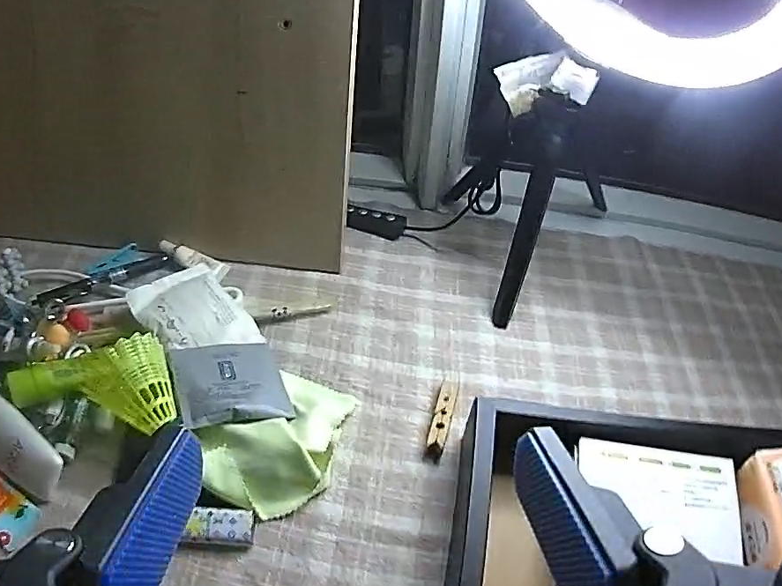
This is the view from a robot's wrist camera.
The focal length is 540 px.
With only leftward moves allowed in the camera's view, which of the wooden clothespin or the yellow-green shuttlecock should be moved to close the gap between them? the wooden clothespin
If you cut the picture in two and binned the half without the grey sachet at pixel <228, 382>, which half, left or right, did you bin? right
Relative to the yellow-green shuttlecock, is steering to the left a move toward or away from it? toward
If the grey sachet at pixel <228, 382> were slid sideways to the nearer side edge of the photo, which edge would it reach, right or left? left
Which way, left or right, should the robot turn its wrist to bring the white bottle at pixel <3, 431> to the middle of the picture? left
